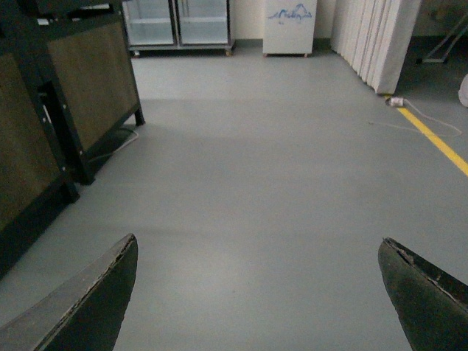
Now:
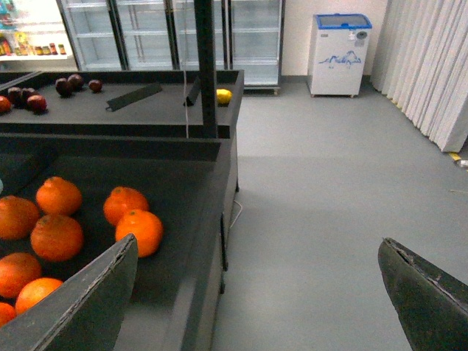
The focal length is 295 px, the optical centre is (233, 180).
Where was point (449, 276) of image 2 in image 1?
on the gripper
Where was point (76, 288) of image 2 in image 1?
on the gripper
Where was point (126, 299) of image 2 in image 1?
on the gripper
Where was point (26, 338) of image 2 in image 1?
on the gripper
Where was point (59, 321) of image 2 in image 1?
on the gripper
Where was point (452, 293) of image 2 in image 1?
on the gripper
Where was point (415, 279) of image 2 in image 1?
on the gripper
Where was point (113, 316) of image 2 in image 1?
on the gripper
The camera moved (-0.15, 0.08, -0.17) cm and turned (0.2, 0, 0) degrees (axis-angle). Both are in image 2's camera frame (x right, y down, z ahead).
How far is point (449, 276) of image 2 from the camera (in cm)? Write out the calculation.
Same point in image 1: it moves with the camera, so can't triangulate
Depth by eye ≈ 7.7 cm
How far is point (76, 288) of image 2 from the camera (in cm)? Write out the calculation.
Same point in image 1: it moves with the camera, so can't triangulate
Depth by eye ≈ 7.2 cm
